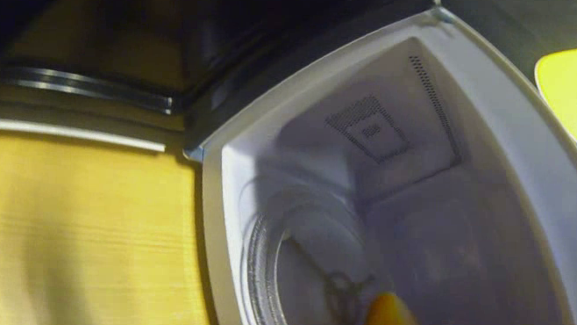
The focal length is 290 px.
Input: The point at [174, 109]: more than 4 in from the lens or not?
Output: Yes
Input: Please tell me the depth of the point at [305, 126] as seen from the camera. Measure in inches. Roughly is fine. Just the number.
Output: 9
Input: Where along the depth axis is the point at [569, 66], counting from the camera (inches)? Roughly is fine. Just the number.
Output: 12
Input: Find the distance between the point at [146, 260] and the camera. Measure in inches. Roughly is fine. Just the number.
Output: 6
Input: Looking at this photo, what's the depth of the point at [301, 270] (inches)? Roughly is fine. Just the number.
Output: 8
